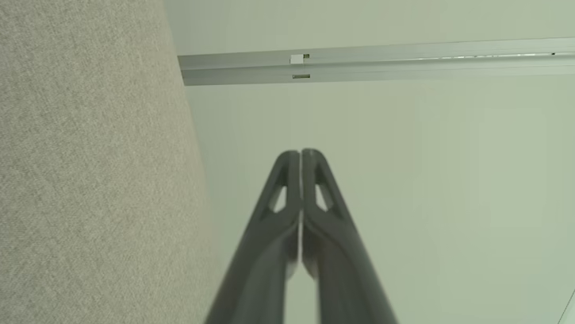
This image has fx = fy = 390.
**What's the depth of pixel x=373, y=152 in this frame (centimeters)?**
82.0 centimeters.

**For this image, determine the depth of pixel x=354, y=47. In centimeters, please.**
69.3 centimeters.

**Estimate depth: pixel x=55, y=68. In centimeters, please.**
21.0 centimeters.

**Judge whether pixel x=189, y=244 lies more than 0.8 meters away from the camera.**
Nope.

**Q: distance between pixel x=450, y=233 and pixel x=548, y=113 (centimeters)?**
34.7 centimeters.

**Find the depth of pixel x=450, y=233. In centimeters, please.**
92.2 centimeters.

